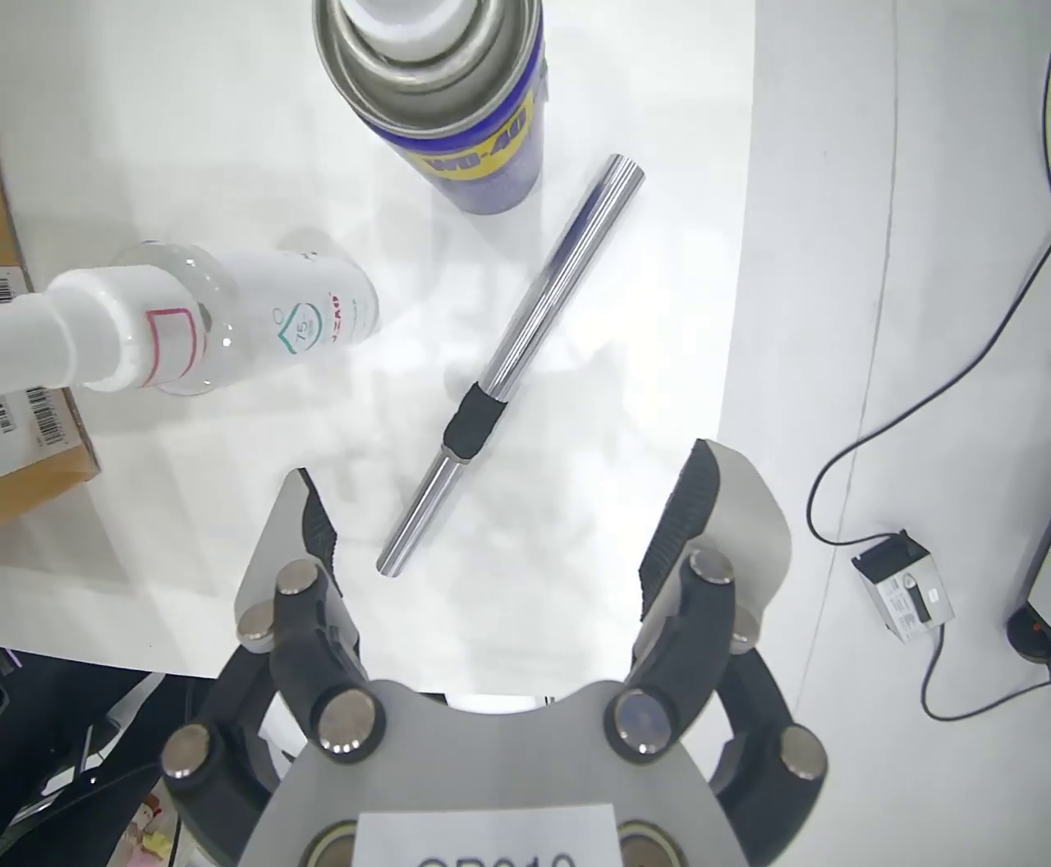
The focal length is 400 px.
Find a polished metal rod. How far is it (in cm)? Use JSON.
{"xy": [558, 270], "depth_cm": 16.2}
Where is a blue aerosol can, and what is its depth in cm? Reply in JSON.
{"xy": [458, 107], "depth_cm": 7.4}
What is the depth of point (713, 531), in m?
0.08
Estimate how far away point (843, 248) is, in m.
0.66
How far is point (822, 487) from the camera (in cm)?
80.5
